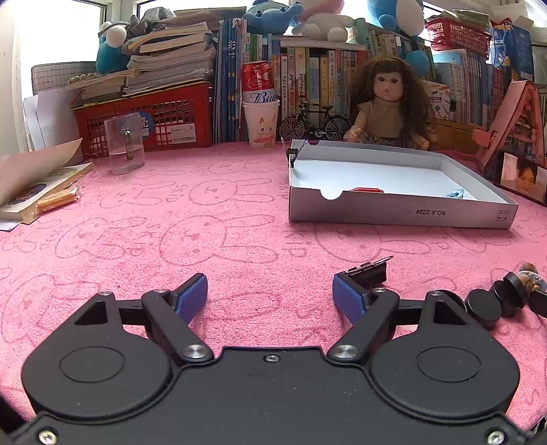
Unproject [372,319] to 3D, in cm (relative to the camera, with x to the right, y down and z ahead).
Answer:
(3.4, 3.5, 7.6)

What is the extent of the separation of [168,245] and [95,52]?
72.7 centimetres

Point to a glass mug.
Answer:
[124, 144]

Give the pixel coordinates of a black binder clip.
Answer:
(371, 272)

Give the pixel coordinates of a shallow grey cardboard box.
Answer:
(403, 212)

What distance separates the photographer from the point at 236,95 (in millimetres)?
520

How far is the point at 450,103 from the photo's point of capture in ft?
1.670

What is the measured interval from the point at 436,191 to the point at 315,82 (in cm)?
39.2

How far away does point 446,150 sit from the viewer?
0.546 meters

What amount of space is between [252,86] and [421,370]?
0.504 m

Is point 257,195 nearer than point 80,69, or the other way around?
point 257,195

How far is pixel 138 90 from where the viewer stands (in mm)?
468

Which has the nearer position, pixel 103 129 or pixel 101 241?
pixel 101 241

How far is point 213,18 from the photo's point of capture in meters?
0.449

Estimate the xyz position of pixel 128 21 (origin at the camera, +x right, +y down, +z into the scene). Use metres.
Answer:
(-0.392, -0.528, 0.456)

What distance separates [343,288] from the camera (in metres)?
0.127

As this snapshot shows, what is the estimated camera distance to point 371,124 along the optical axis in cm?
48.9

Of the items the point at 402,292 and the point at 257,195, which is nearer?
the point at 402,292

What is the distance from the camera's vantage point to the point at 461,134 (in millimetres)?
524

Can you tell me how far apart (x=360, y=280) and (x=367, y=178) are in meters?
0.238
